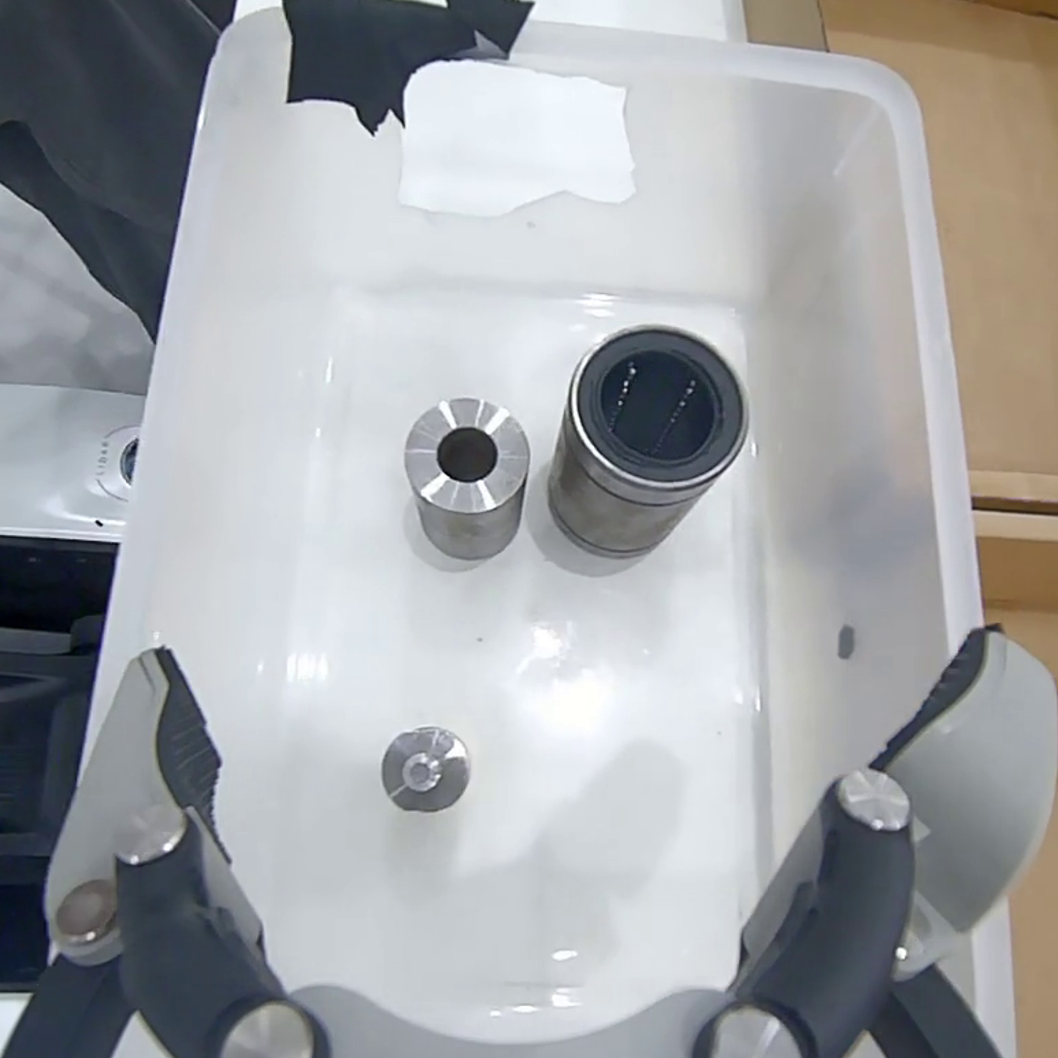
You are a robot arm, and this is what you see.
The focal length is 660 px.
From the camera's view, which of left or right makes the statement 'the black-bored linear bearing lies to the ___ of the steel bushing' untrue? left
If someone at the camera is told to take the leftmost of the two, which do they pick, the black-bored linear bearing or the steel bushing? the steel bushing
